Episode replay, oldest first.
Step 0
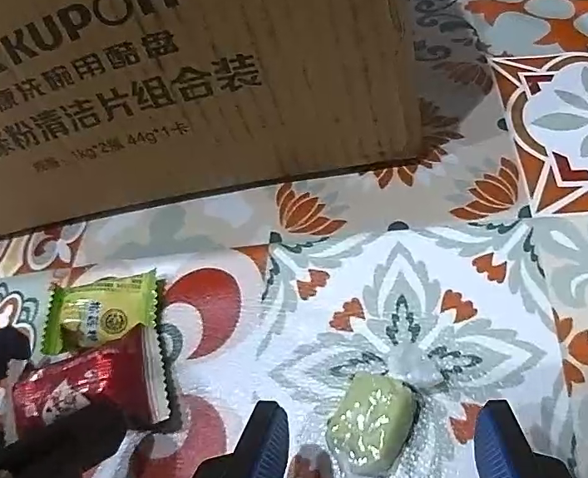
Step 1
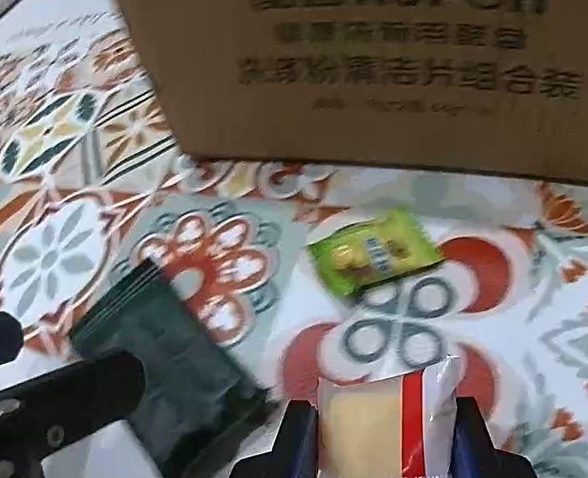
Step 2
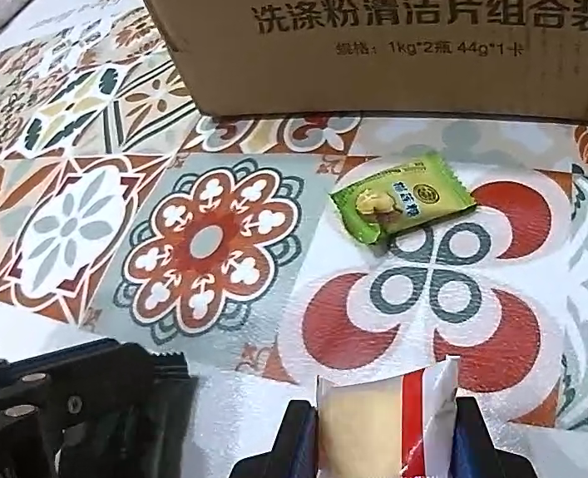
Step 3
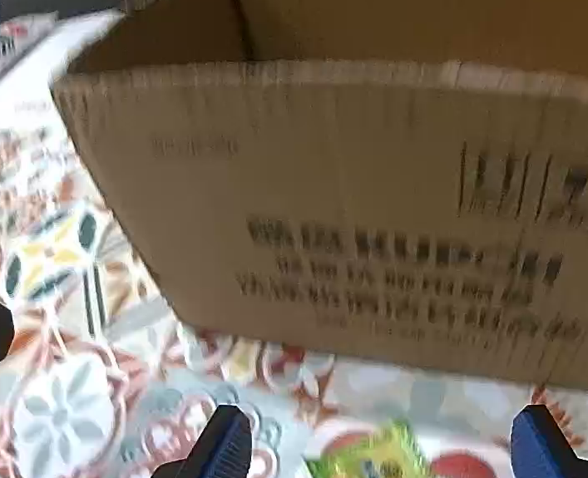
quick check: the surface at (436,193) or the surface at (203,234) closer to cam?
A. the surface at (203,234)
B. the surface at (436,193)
B
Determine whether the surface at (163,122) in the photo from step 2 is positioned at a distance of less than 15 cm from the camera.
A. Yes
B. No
B
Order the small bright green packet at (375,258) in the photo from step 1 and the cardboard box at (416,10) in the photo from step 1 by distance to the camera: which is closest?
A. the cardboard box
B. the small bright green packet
A
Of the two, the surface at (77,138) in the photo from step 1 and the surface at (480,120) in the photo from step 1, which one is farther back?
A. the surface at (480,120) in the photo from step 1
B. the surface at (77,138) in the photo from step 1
B
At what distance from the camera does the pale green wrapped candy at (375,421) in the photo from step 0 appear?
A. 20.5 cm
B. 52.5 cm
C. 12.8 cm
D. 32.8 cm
C
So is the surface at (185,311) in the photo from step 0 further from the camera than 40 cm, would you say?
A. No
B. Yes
A
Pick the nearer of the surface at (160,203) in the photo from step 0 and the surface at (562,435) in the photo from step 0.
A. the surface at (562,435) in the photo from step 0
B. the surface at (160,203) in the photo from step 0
A
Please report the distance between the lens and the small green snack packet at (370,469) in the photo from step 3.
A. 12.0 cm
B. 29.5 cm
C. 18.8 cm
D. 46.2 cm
C
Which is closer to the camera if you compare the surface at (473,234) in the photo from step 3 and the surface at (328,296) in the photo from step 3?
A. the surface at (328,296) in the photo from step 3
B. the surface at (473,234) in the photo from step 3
B
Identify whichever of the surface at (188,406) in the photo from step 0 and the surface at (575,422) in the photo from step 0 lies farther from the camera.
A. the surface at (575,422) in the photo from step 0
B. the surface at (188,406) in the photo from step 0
B
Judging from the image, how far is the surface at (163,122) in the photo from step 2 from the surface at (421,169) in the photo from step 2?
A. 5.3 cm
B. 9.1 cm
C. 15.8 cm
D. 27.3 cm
C
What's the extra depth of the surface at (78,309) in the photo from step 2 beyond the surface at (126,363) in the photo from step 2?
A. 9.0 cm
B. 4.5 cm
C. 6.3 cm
C
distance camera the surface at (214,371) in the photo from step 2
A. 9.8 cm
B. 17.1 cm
B
